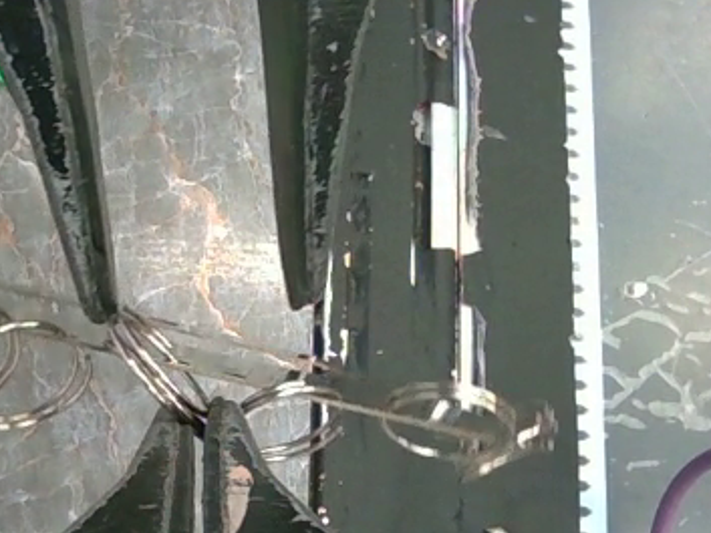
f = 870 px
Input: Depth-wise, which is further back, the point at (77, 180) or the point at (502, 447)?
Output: the point at (502, 447)
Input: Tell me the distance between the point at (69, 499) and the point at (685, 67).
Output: 35.4 cm
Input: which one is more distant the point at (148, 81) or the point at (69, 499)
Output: the point at (148, 81)
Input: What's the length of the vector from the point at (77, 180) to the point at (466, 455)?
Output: 28.5 cm
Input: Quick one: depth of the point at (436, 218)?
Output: 40.4 cm
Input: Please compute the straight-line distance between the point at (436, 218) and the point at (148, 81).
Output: 14.3 cm
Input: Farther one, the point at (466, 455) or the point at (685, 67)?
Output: the point at (685, 67)
